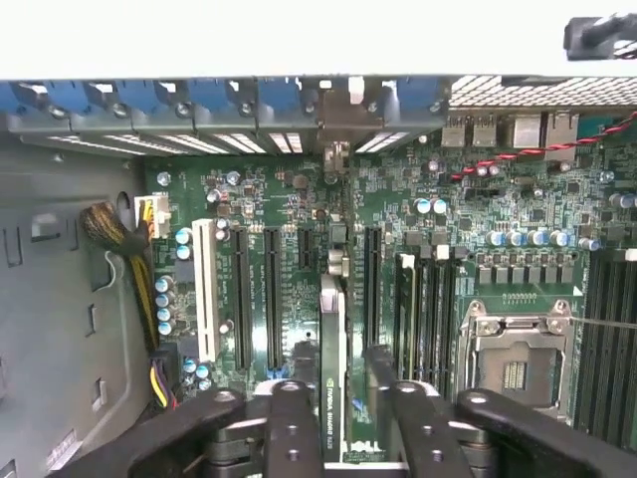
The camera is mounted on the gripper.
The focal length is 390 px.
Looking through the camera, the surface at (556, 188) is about 24.0 centimeters away.
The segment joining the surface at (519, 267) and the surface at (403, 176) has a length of 9.2 centimeters.
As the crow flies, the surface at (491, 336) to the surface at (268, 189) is 16.7 centimeters.
